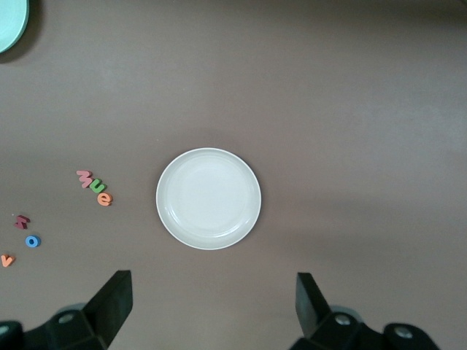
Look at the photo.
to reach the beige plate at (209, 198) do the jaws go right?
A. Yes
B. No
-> B. No
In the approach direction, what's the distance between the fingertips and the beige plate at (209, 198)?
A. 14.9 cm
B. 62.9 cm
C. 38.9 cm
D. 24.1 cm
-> C. 38.9 cm
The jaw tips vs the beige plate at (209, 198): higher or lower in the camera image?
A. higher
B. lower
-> B. lower
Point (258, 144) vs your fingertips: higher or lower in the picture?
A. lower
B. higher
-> B. higher
